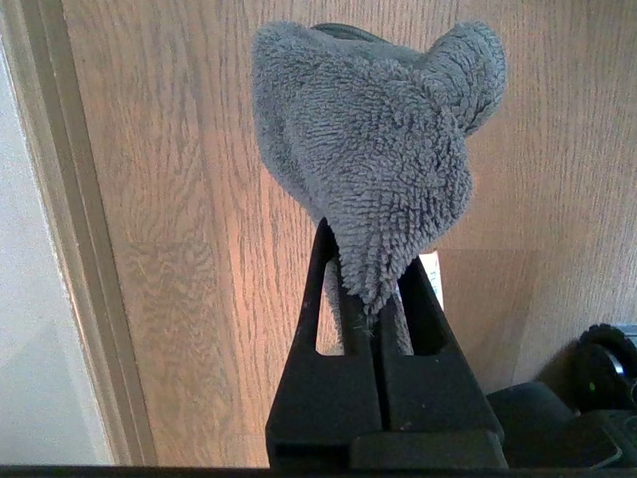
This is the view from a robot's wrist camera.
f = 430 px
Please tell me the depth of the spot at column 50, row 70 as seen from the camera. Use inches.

approx. 15.7 inches

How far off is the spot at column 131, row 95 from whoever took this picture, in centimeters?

approx. 43.2 centimeters

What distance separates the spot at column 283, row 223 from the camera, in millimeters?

approx. 481 millimeters

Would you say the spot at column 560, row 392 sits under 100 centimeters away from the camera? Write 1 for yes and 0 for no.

1

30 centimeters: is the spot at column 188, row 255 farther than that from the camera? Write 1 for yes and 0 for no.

1

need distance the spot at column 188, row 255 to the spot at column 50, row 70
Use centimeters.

approx. 22.4 centimeters

